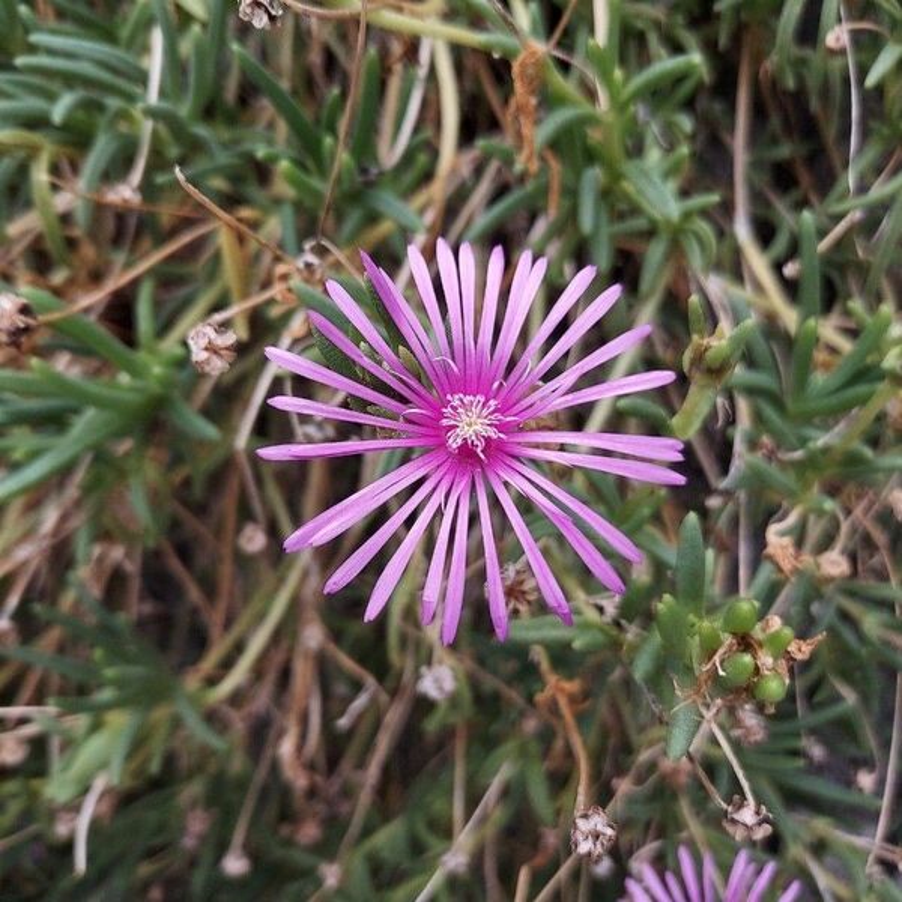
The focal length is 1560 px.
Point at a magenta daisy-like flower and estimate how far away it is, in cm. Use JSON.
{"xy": [472, 427], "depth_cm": 17.2}
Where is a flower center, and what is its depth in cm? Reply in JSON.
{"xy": [471, 421], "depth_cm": 17.3}
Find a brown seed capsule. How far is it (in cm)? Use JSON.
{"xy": [593, 833], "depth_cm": 17.4}
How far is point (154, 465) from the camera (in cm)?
22.6
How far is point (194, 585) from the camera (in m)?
0.248
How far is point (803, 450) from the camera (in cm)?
19.9
